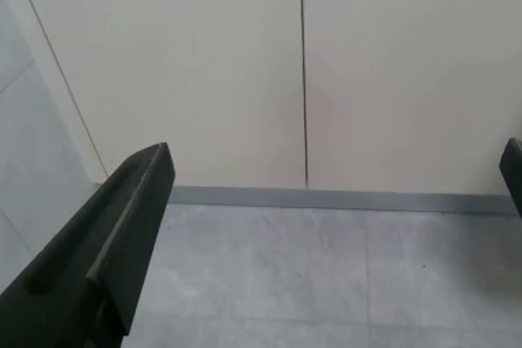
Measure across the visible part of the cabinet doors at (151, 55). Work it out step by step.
Real size ≈ 41.5 cm
Opposite edges: (55, 55), (302, 55)
Size in pixels = 302 − 55 = 247 px
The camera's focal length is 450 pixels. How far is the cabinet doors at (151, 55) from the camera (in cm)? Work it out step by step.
Distance from the camera = focal length × real size ÷ size in pixels = 450 × 41.5 ÷ 247 = 75.6 cm
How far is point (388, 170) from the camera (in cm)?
88.2
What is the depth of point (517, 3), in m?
0.633
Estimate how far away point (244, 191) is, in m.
1.023
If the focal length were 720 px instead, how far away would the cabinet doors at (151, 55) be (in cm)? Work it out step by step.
Distance from the camera = focal length × real size ÷ size in pixels = 720 × 41.5 ÷ 247 = 121.0 cm
